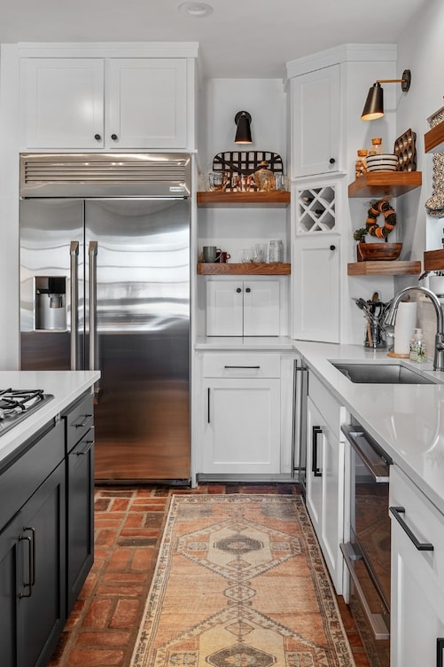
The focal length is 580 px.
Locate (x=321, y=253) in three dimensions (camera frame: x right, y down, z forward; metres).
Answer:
(0.64, -0.52, 3.73)

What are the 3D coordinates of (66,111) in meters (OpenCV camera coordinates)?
(-0.96, -1.37, 3.49)

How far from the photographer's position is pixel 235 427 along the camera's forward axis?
370 cm

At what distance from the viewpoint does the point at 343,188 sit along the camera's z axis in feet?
11.8

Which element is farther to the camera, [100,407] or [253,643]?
[100,407]

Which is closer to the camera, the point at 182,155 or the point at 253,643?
the point at 253,643

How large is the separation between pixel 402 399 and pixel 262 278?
2.29 meters

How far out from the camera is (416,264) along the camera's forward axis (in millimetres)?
3155

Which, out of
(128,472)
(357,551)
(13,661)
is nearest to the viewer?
(13,661)

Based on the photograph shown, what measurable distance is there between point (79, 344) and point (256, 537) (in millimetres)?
1517

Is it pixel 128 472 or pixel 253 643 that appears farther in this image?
pixel 128 472

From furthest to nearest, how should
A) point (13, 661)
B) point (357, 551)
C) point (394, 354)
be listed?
1. point (394, 354)
2. point (357, 551)
3. point (13, 661)

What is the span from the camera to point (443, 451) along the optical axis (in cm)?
137

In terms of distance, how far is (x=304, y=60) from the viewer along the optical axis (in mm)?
3669

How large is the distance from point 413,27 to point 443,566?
3.02 m

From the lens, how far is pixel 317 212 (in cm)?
376

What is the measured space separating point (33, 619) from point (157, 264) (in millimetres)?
2200

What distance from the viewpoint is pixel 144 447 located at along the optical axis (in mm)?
3620

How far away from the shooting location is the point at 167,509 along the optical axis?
3.34 m

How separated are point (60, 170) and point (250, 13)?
1.44m

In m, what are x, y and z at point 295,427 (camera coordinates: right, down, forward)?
(0.46, 0.58, 3.67)

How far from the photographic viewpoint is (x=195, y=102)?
3.54m

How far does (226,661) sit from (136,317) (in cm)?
201
